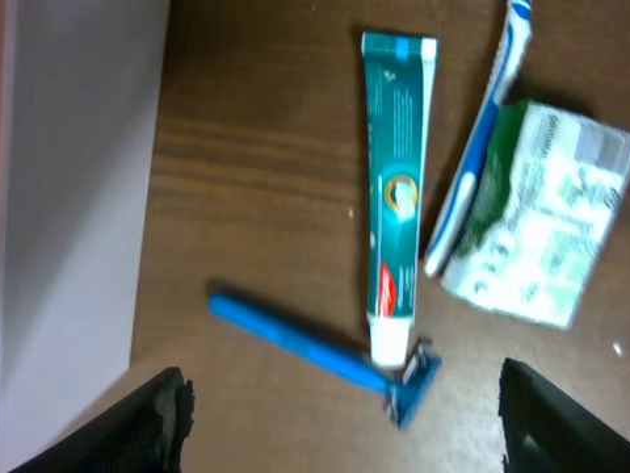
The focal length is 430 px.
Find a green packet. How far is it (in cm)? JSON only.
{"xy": [562, 158], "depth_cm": 16.7}
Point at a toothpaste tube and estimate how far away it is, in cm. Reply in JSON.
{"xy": [399, 57], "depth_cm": 18.6}
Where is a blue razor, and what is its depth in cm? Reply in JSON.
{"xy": [404, 389], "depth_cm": 20.7}
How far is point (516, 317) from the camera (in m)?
0.209
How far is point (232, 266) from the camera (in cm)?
20.7
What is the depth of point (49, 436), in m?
0.153
